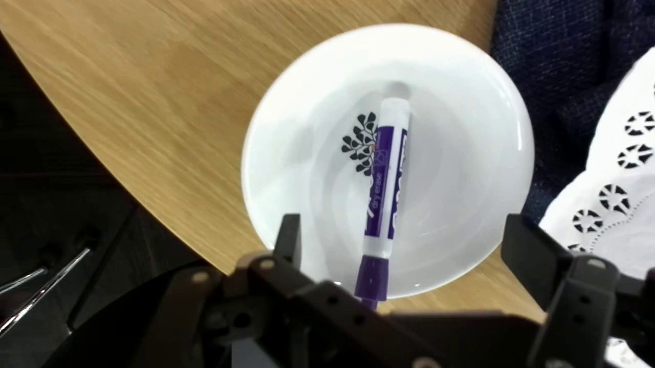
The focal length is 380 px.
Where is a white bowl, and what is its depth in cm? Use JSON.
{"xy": [460, 168], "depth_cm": 22.6}
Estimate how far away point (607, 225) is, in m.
0.19
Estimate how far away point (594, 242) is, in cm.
19.0
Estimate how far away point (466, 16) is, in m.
0.21
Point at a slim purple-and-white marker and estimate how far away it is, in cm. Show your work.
Location: (380, 189)
Opposite edges: (369, 201), (396, 205)
Size in the image = sqrt((396 - 369)^2 + (205 - 201)^2) = 27 px
True size: about 1.4 cm
Depth = focal length * true size / size in the image = 380 * 1.4 / 27 = 19.7 cm
